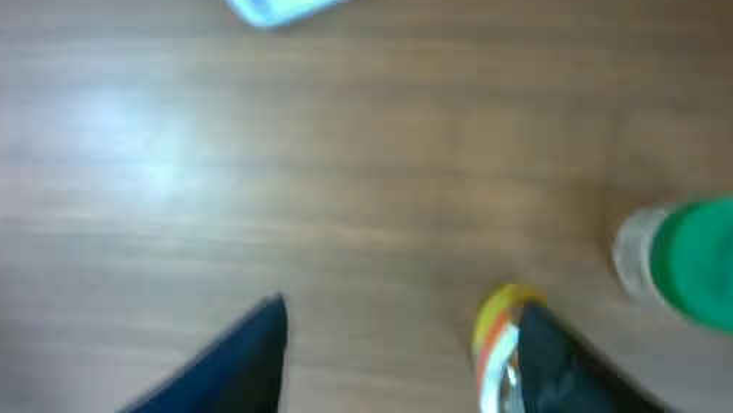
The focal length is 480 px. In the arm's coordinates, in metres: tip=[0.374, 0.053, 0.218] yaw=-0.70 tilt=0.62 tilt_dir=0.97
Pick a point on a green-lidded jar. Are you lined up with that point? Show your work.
Green-lidded jar: at (714, 254)
Going straight down, the gripper lands at: (427, 263)
Offset right in the picture ≈ 0.140 m
Offset up in the picture ≈ 0.009 m
Picture right, in the arm's axes = (cos(yaw), sin(yaw)) = (cos(-0.70), sin(-0.70)) = (0.765, -0.644)
Picture up, in the arm's axes = (-sin(yaw), cos(yaw)) = (0.644, 0.765)
Move = offset right × picture right + offset up × picture up = 0.140 × (0.765, -0.644) + 0.009 × (0.644, 0.765) = (0.113, -0.083) m
Goal = tip + move = (0.374, 0.053) + (0.113, -0.083) = (0.487, -0.030) m
Distance to move = √(0.113² + (-0.083)²) = 0.140 m
Lined up (within 0.02 m)? 0.140 ≥ 0.02, so no
